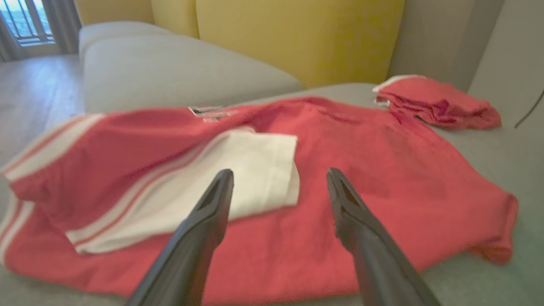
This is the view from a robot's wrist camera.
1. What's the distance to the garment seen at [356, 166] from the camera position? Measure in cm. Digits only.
20.0
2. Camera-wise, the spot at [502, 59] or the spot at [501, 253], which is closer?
spot at [501, 253]
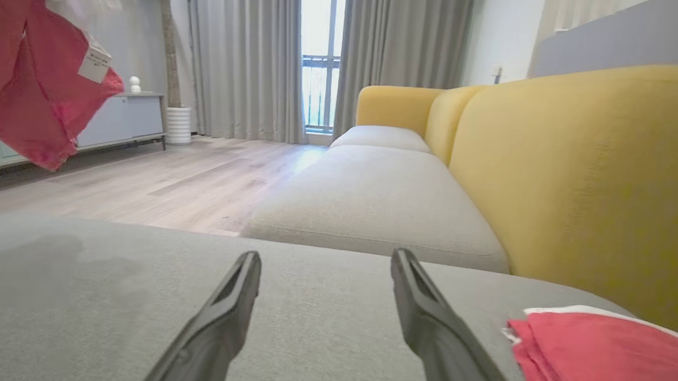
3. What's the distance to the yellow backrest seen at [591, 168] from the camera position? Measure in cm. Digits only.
52.2
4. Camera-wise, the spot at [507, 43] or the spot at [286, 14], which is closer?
spot at [507, 43]
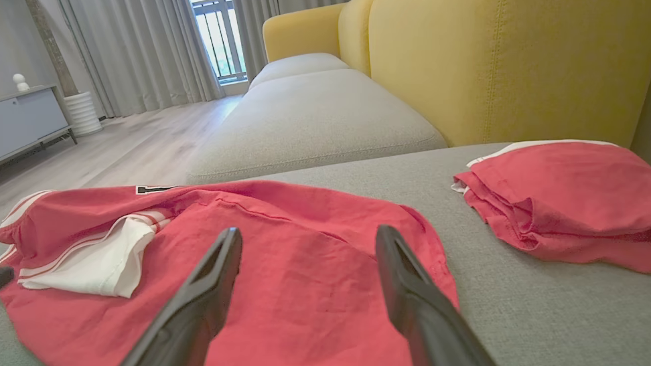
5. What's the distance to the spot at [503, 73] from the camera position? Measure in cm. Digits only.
58.3
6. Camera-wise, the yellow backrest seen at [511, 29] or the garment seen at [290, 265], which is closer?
garment
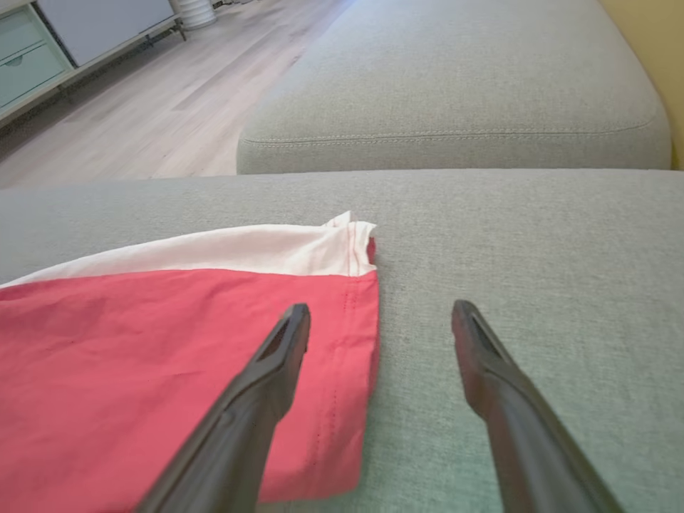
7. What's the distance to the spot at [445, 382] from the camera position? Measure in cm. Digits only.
15.2
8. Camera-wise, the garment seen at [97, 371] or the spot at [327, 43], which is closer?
garment seen at [97, 371]
